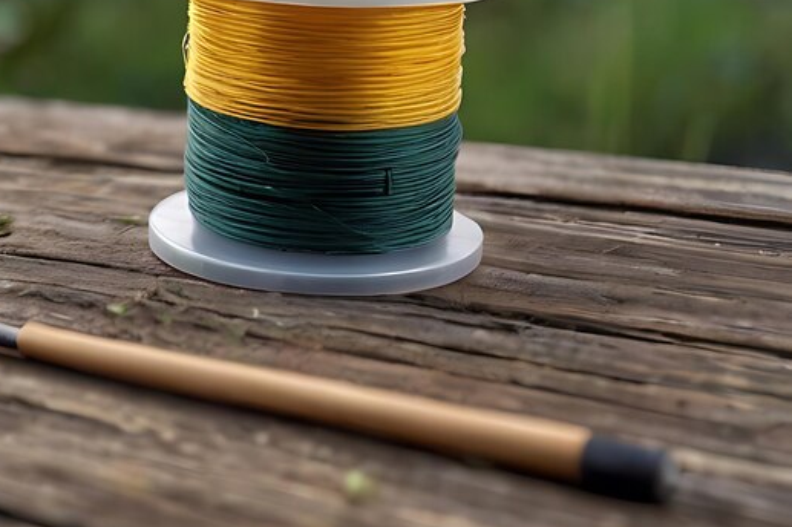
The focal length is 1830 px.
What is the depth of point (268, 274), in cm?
37.5
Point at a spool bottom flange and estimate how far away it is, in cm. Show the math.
Location: (308, 267)
Endpoints: (152, 248), (471, 270)
Apparent span = √((471 - 152)² + (270 - 248)²) = 320 px
True span ≈ 6.6 cm
Depth = focal length · true span / apparent span = 1830 · 6.6 / 320 = 37.7 cm
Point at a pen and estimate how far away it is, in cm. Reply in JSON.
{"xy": [334, 403], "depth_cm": 31.8}
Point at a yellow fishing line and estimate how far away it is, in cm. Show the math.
Location: (324, 65)
Endpoints: (189, 55), (461, 71)
Apparent span = √((461 - 189)² + (71 - 55)²) = 272 px
True span ≈ 5.7 cm
Depth = focal length · true span / apparent span = 1830 · 5.7 / 272 = 38.3 cm
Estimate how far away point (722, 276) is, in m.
0.39
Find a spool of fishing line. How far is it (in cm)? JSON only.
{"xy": [320, 115], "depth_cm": 38.2}
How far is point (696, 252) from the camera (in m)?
0.40
